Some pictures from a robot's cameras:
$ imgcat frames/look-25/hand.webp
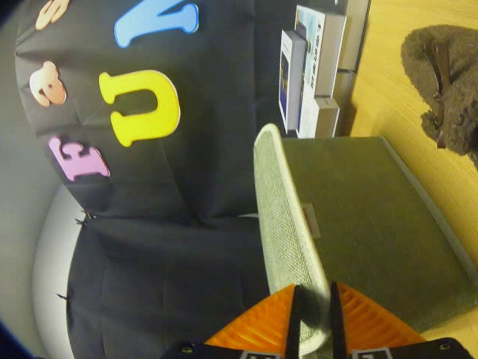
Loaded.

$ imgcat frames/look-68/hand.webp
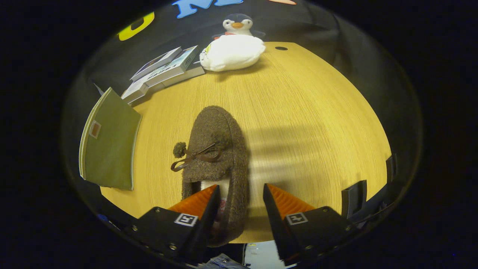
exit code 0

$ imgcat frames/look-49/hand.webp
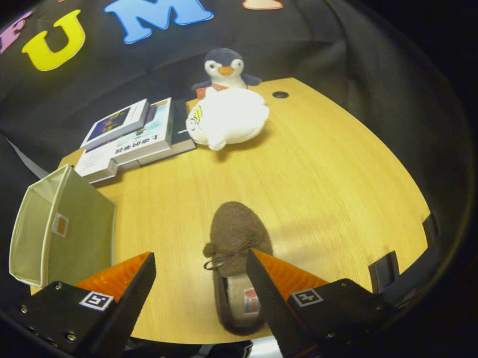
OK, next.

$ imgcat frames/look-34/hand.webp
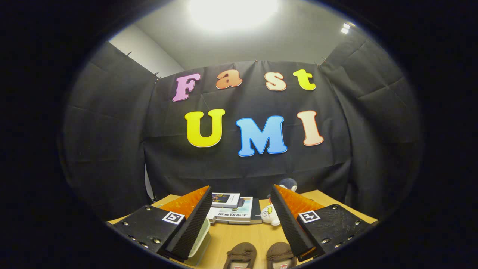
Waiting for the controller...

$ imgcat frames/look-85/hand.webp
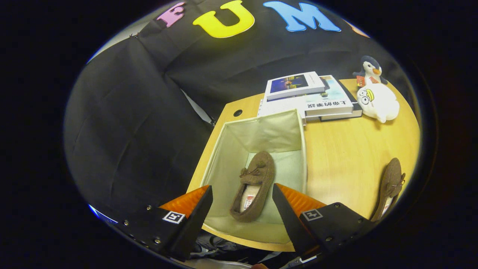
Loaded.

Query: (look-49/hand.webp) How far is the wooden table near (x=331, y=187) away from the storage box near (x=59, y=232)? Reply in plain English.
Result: Around 48.0 cm, point to point.
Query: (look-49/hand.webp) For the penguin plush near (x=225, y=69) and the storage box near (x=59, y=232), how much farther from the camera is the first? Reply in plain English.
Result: I'd say 20.9 cm.
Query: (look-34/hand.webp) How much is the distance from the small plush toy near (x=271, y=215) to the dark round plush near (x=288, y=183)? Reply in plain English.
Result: Best guess: 20.0 cm.
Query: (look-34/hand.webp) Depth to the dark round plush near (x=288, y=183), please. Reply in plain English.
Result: Estimated at 54.6 cm.
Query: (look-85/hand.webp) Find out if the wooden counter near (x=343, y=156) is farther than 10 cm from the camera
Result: Yes
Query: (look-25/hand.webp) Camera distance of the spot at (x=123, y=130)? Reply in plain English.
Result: About 95.4 cm.
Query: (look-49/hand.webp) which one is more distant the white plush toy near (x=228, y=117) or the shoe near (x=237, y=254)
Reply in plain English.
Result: the white plush toy
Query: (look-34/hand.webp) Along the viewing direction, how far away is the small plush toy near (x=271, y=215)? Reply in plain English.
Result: 42.8 cm or so.
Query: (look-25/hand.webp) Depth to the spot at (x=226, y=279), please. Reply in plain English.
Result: Maybe 97.3 cm.
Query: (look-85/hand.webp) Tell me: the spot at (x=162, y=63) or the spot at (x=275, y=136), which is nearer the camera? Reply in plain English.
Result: The spot at (x=275, y=136) is closer.
